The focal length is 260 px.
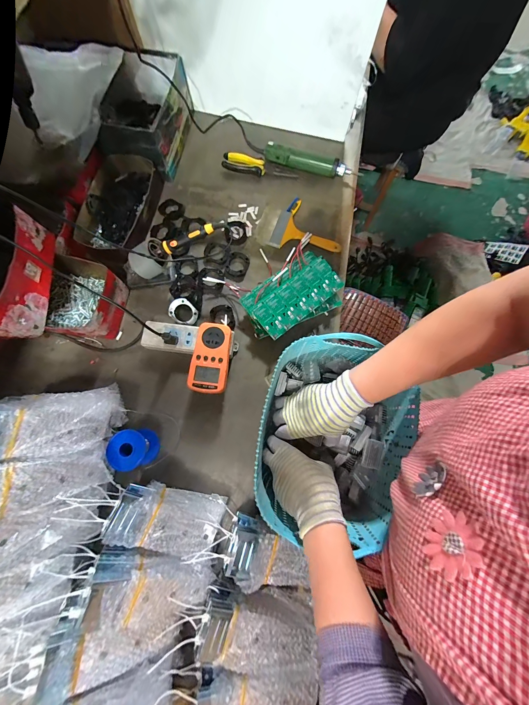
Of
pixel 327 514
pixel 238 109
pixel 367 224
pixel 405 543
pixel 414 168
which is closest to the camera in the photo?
pixel 405 543

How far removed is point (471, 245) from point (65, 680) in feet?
6.195

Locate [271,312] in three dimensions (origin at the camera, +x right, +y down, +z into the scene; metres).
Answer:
(0.014, -0.081, 0.520)

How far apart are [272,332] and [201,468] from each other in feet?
0.967

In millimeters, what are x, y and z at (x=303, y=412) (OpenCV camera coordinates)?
(59, 92, 390)

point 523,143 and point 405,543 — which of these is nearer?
point 405,543

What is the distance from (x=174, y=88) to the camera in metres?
0.547

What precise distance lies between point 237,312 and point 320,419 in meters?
0.300

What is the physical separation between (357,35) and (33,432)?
2.828ft

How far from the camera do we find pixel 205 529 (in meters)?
0.410

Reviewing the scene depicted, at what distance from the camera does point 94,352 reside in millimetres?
532

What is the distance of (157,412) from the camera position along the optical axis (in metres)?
0.501

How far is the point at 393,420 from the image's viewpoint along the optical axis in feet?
1.402

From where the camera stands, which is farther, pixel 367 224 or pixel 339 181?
pixel 367 224

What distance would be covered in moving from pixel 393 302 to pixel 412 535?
3.856 feet

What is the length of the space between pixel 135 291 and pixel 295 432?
1.471ft

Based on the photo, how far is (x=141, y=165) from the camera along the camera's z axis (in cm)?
58.7

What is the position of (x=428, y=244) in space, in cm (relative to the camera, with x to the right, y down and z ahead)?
(85.9, -56.5, 133.4)

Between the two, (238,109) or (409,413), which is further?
(238,109)

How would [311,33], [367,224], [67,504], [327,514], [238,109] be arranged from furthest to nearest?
[367,224] → [238,109] → [311,33] → [67,504] → [327,514]

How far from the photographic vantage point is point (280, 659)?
0.369 meters

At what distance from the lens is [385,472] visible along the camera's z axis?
40.9 centimetres

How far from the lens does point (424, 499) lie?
20.6 centimetres
